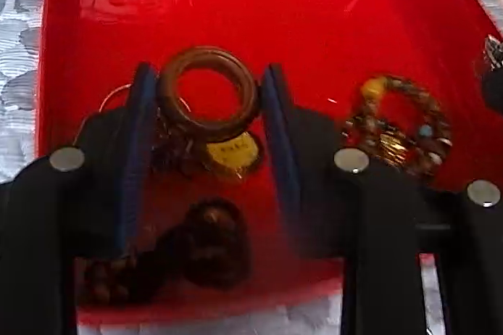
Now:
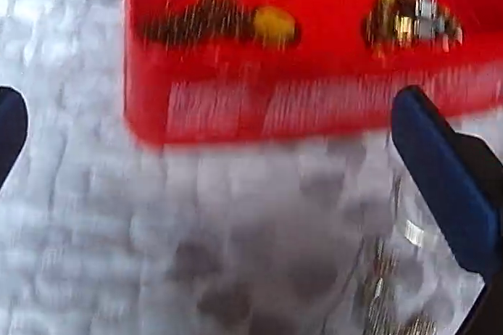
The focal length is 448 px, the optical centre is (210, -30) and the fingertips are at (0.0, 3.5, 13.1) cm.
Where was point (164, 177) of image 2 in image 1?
out of view
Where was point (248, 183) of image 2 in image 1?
out of view
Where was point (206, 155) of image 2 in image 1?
[147, 330]
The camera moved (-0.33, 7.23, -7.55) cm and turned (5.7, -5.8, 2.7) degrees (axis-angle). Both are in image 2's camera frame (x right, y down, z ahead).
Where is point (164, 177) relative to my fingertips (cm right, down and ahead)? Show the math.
In image 1: out of view, so can't triangulate
Estimated depth ~ 19.1 cm
Right of the camera ~ -2.1 cm
Down from the camera ~ 9.6 cm
Offset = (right, down, depth) - fingertips = (-2.1, 9.6, 19.1) - (0.0, 3.5, 13.1) = (-2.1, 6.1, 6.0) cm
Between the fingers? no
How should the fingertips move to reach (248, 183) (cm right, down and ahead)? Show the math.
In image 1: out of view, so can't triangulate
Estimated depth ~ 19.4 cm
Right of the camera ~ 1.8 cm
Down from the camera ~ 10.0 cm
Offset = (right, down, depth) - fingertips = (1.8, 10.0, 19.4) - (0.0, 3.5, 13.1) = (1.8, 6.5, 6.3) cm
Between the fingers? no
